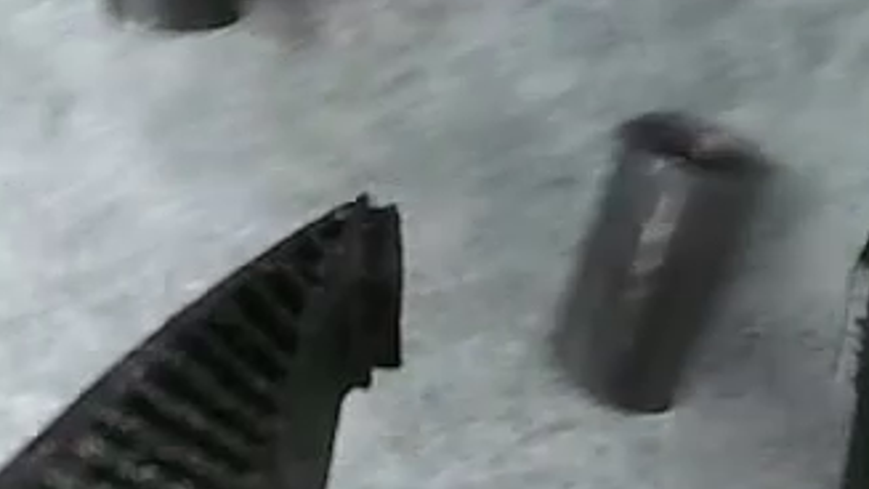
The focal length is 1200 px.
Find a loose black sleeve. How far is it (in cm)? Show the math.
Pixel: (652, 259)
Opposite edges: (611, 407), (702, 124)
Apparent size = √((702 − 611)² + (407 − 124)²) = 297 px
True size ≈ 3.6 cm
Distance = focal length × true size ÷ apparent size = 1200 × 3.6 ÷ 297 = 14.5 cm
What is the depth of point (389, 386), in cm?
16.7
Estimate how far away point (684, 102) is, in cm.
14.4
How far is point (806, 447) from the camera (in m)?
0.153
